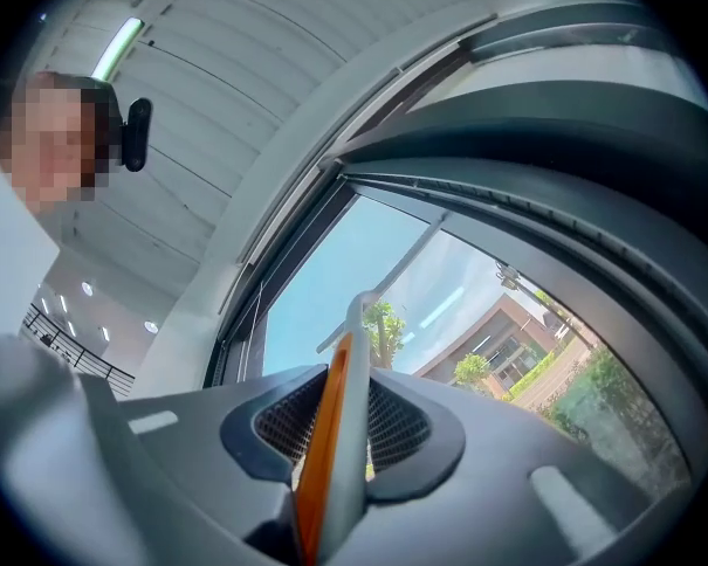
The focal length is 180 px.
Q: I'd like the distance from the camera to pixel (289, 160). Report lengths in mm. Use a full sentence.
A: In this image, the depth of pixel (289, 160) is roughly 948 mm.
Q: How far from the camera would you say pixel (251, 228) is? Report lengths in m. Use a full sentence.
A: The camera is separated from pixel (251, 228) by 1.088 m.
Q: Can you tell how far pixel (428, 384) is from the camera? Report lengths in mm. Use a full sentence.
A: In this image, the depth of pixel (428, 384) is roughly 79 mm.
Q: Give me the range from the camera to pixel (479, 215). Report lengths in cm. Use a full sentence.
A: Pixel (479, 215) lies at roughly 12.2 cm from the camera.
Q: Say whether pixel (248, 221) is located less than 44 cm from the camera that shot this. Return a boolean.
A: False
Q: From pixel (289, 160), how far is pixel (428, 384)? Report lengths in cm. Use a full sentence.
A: The estimated distance from pixel (428, 384) to pixel (289, 160) is 128.1 cm.
